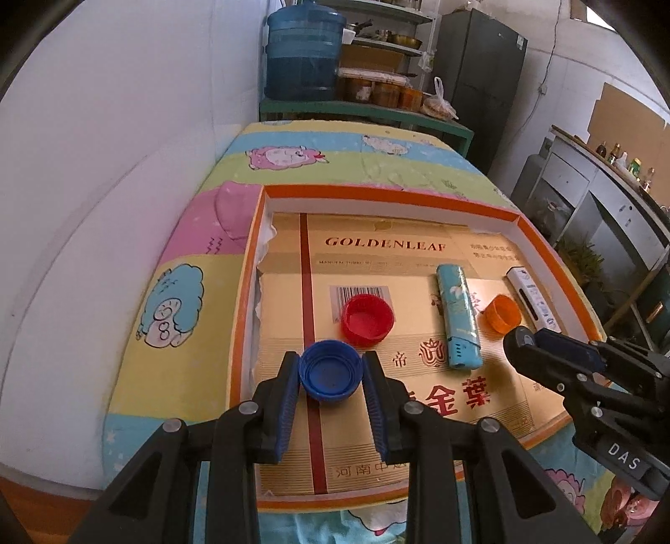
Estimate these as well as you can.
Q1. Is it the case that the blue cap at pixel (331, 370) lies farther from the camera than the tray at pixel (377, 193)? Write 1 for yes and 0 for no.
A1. 0

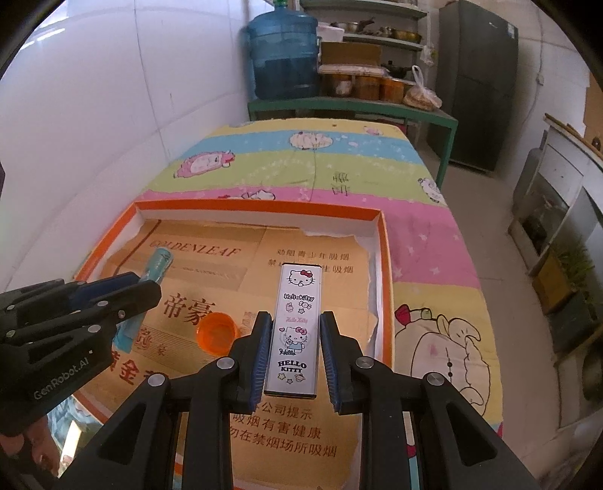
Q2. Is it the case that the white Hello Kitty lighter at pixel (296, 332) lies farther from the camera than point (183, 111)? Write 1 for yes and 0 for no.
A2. 0

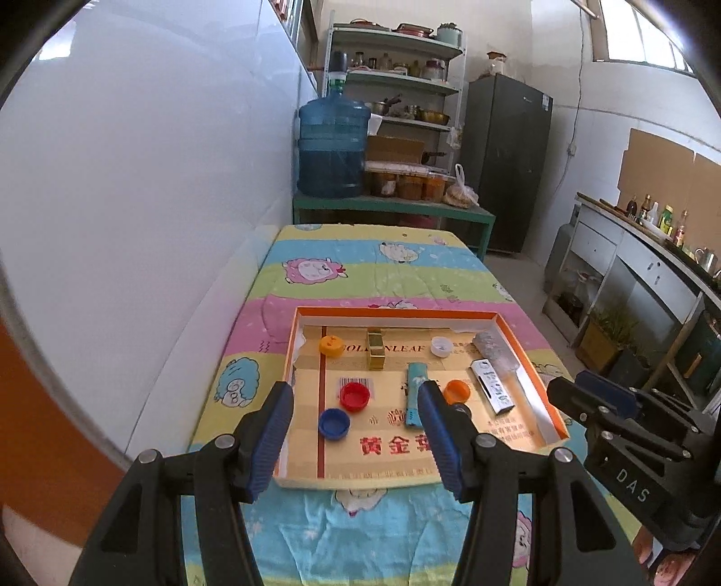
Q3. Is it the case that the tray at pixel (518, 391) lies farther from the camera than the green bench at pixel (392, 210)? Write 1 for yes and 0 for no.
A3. 0

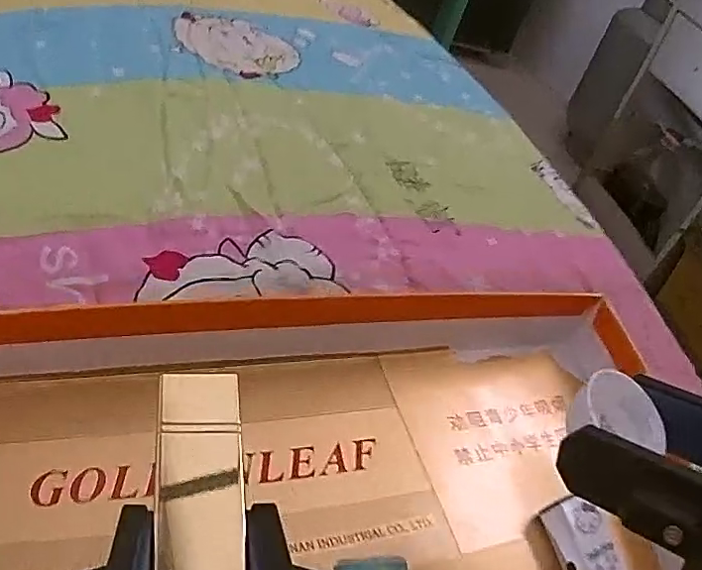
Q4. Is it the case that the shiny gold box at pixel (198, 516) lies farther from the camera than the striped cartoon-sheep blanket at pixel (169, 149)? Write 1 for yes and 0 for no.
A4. 0

